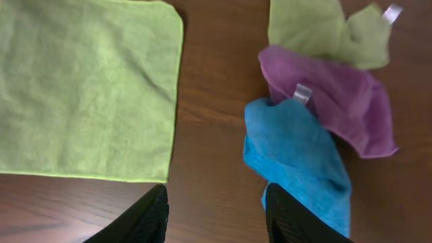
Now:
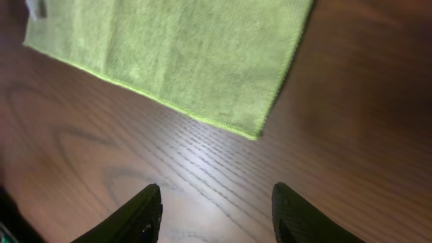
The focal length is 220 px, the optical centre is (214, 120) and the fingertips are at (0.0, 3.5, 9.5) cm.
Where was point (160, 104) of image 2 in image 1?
[105, 180]
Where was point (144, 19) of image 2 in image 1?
[86, 133]
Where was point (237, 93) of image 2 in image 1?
[152, 161]
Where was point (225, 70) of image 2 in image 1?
[143, 152]
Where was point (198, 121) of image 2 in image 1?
[133, 182]
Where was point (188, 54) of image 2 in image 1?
[120, 148]
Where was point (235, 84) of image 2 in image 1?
[150, 157]
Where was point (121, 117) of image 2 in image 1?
[70, 200]
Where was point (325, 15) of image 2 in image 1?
[182, 122]
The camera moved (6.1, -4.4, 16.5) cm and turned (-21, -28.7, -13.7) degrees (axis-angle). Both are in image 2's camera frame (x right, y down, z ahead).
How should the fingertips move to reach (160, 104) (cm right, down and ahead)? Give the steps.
In image 1: (105, 180)
Lens distortion: small
Without the rotation = (105, 180) rotated by (21, 28.7, 13.7) degrees = (223, 83)
Parallax in x = 223 - 160 = 63 px
Pixels from centre = 223 - 214 = 9 px
Depth = (focal length * move right - pixels from centre * move ahead) / parallax = (220 * 6.1 - 9 * 16.5) / 63 = (1342 - 148.5) / 63 = 1193.5 / 63 = 18.9 cm
Right of the camera = (x - centre x) * depth / focal length = (160 - 214) * 18.9 / 220 = -4.6 cm
Down from the camera = (y - centre y) * depth / focal length = (104 - 120) * 18.9 / 220 = -1.4 cm
Offset = (right, down, depth) - fingertips = (-4.6, -1.4, 18.9) - (0.0, 3.5, 9.5) = (-4.6, -4.9, 9.4) cm
Between the fingers? no
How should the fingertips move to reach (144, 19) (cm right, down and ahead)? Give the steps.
In image 1: (86, 133)
Lens distortion: small
Without the rotation = (86, 133) rotated by (21, 28.7, 13.7) degrees = (215, 37)
Parallax in x = 215 - 144 = 71 px
Pixels from centre = 215 - 214 = 1 px
Depth = (focal length * move right - pixels from centre * move ahead) / parallax = (220 * 6.1 - 1 * 16.5) / 71 = (1342 - 16.5) / 71 = 1325.5 / 71 = 18.7 cm
Right of the camera ~ -5.9 cm
Down from the camera ~ -8.7 cm
Offset = (right, down, depth) - fingertips = (-5.9, -8.7, 18.7) - (0.0, 3.5, 9.5) = (-5.9, -12.2, 9.2) cm
Between the fingers? no
